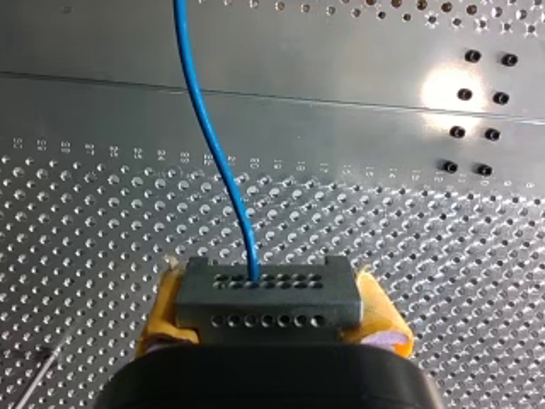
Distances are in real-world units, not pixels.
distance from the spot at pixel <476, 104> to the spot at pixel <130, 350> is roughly 0.381m
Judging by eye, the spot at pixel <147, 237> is 0.457m from the camera.
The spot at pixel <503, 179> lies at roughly 0.450m from the camera.
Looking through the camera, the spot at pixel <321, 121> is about 0.431m away.
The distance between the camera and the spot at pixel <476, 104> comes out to 0.431m.
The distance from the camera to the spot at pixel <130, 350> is 0.487m.
